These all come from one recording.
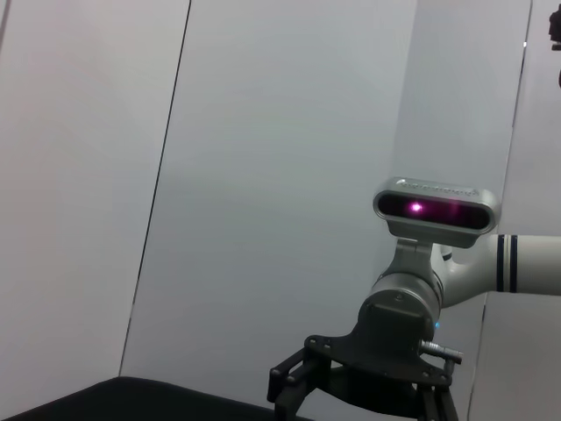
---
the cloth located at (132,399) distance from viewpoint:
82.2 centimeters
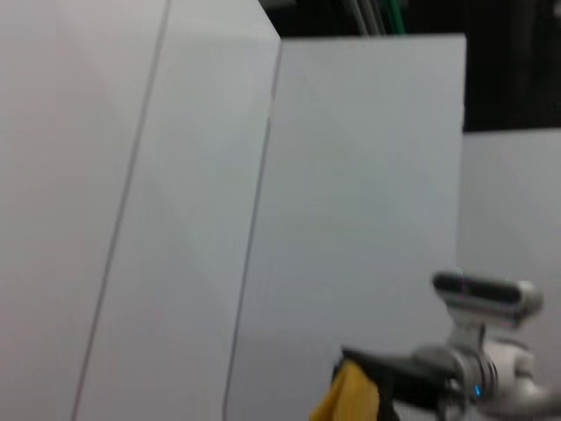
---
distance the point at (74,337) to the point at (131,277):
12.6 centimeters
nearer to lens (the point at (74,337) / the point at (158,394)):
the point at (74,337)
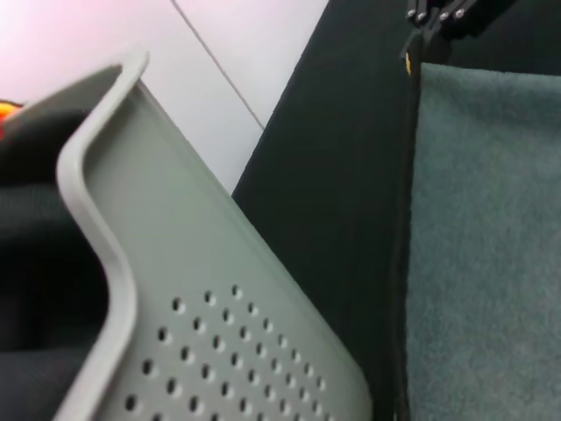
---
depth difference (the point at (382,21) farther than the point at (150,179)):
47.7 centimeters
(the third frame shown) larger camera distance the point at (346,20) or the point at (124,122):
the point at (346,20)
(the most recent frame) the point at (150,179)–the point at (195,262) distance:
3.1 centimeters
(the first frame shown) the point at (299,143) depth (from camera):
91.2 centimeters
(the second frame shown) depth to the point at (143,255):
77.7 centimeters
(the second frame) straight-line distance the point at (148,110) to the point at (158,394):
42.3 centimeters
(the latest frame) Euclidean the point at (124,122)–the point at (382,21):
55.1 centimeters
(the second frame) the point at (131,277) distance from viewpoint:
75.4 centimeters
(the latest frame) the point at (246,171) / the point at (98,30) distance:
19.1 centimeters
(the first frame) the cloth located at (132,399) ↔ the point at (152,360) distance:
8.6 centimeters
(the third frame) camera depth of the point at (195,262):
17.9 centimeters
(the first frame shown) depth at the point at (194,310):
89.9 centimeters
